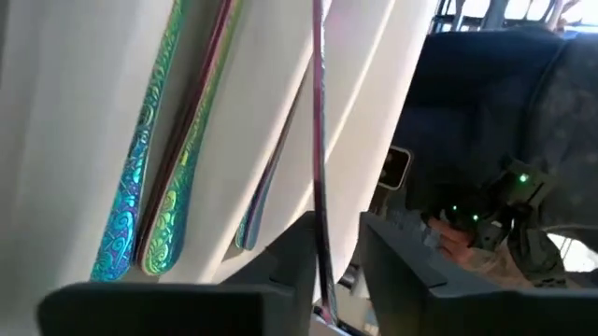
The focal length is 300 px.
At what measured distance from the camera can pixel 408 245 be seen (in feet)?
0.24

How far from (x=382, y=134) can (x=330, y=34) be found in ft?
0.27

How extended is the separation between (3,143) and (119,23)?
38mm

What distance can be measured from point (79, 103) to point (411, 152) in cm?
30.2

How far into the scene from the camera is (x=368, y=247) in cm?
7.8

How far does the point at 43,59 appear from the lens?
2.69 inches

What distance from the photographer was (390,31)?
0.738ft

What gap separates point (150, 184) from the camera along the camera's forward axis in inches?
4.24

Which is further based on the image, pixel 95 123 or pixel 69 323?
pixel 95 123

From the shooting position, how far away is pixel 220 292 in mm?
35

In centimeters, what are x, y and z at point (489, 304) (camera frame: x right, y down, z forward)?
(2.3, 1.7, 3.7)

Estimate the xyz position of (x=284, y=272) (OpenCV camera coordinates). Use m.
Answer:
(-0.003, 0.021, 0.062)

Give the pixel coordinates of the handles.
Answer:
(140,187)

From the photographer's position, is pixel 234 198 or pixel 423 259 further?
pixel 234 198

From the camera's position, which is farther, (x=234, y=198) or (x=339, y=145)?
(x=339, y=145)

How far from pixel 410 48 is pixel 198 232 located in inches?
7.67

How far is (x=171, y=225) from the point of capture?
115mm

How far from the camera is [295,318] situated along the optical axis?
0.204 feet
